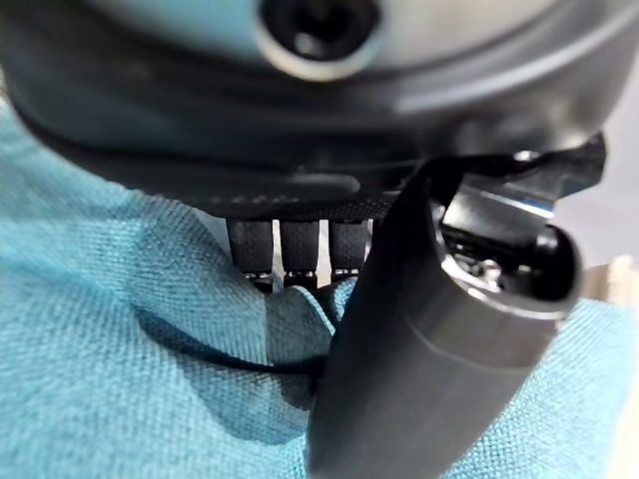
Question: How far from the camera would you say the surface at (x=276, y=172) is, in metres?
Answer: Approximately 0.069 metres.

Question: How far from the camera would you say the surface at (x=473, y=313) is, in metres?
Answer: Approximately 0.060 metres.

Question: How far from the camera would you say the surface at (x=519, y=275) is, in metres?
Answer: Approximately 0.065 metres.

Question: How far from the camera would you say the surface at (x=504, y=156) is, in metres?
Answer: Approximately 0.064 metres.

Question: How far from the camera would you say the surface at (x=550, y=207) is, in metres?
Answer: Approximately 0.067 metres.

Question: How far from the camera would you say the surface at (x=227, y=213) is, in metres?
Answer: Approximately 0.097 metres.

